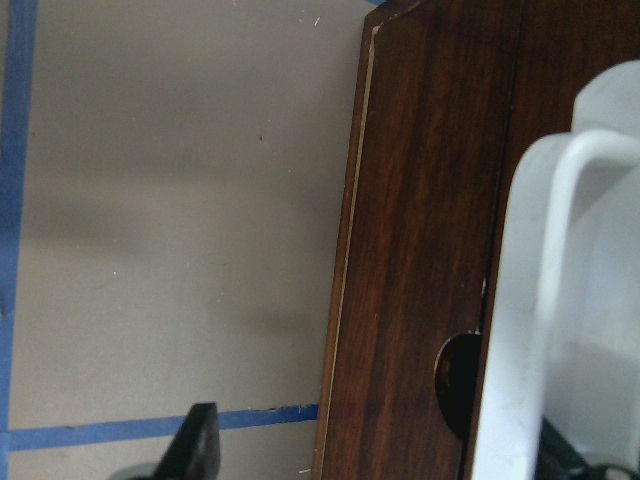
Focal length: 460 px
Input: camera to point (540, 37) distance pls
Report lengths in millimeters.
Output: Somewhere near 155 mm.
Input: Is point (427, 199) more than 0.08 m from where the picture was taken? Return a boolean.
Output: True
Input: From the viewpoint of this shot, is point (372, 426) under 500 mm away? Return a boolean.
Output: True
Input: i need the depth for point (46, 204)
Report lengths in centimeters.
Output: Approximately 20.3 cm.
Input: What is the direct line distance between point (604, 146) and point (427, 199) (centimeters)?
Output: 9.1 cm or so.
